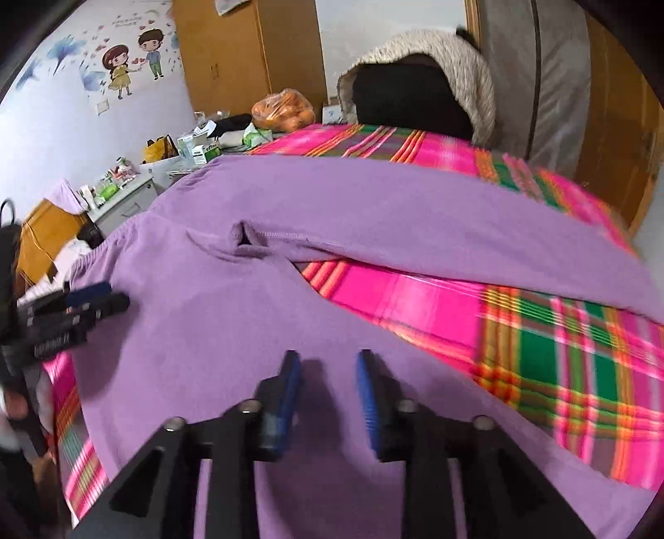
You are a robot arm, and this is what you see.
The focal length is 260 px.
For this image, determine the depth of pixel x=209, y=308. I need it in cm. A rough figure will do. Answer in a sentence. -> It's about 17 centimeters away.
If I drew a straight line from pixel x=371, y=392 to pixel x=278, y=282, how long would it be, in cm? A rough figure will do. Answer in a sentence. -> They're about 10 centimeters apart.
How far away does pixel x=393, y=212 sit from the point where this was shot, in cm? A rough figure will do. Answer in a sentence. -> Its depth is about 22 centimeters.
